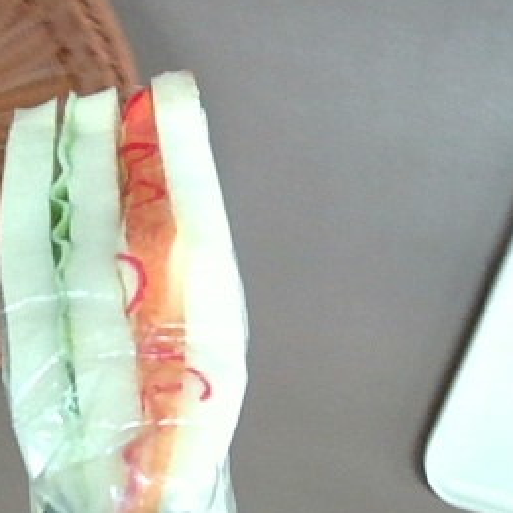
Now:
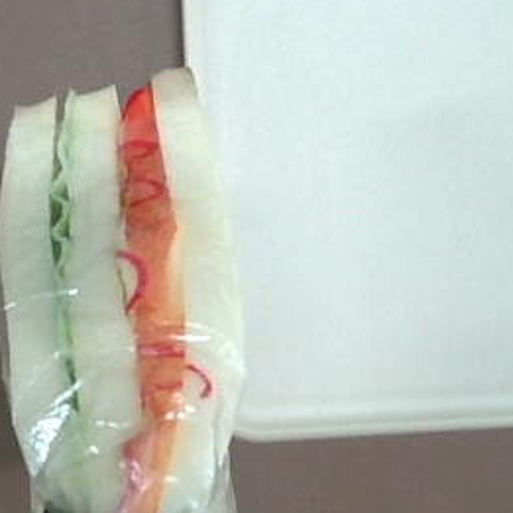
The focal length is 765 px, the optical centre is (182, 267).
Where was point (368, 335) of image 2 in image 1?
out of view
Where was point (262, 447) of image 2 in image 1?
[441, 510]
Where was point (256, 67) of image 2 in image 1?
out of view
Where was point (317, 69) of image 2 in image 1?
out of view
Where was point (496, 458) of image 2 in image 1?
out of view
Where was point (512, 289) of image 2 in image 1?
out of view
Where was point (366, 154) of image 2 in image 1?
out of view
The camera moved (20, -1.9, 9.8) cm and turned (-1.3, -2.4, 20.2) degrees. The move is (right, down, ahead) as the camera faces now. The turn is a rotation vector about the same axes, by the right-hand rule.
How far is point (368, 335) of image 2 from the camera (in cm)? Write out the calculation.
Match in image 1: out of view, so can't triangulate
Depth ≈ 40.1 cm
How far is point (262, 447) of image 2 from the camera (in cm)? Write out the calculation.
Match in image 1: (441, 510)
Lens distortion: small
Corrected for the turn = (441, 510) rotated by (1.3, 2.4, -20.2) degrees = (541, 384)
Shift in x = 541 - 262 = 279 px
Pixels from centre = 541 - 182 = 359 px
Depth = (focal length · move right - pixels from centre · move ahead) / shift = (765 · 20 - 359 · 9.8) / 279 = (15300 - 3518.2) / 279 = 11781.8 / 279 = 42.2 cm
